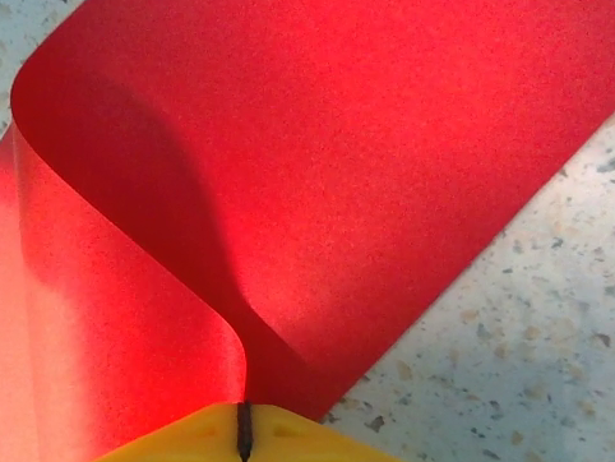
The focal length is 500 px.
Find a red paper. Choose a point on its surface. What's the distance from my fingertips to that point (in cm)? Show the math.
Where the fingertips would meet: pixel (246, 431), depth ≈ 9.3 cm
Red paper: pixel (281, 132), depth ≈ 9.7 cm
Ahead = object depth - fingertip depth = 9.7 - 9.3 = 0.4 cm
Right of the fingertips ≈ 0.7 cm
Down from the fingertips ≈ -5.7 cm
Straight-line distance = sqrt(ahead^2 + right^2 + down^2) = sqrt(0.4^2 + 0.7^2 + (-5.7)^2) = 5.8 cm
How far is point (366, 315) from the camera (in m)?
0.093
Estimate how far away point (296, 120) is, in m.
0.096
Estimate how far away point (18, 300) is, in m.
0.119
